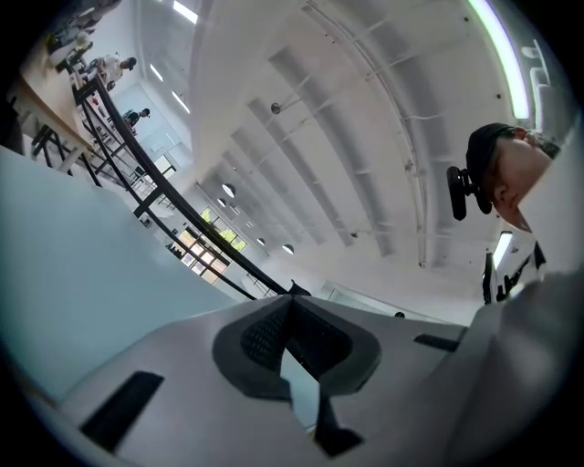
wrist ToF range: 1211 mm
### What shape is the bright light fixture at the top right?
It's a long, thin strip that looks slightly curved through the lens.

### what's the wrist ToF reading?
1211 mm

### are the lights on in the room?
Yes, the ceiling lights are on.

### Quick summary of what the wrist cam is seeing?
A fisheye view from a gripper looking across a bright white room with a beamed ceiling, with a person in a dark cap and head-mounted gear on the right and other people in the background at upper left.

### For this image, determine the depth of the high white ceiling at [365, 137]. In meters, please.
1.94

### Give me the range from the camera to point [297, 269]. In meters, please.
6.38

### Which is nearest the camera out of point [327, 128] and point [390, 283]?
point [327, 128]

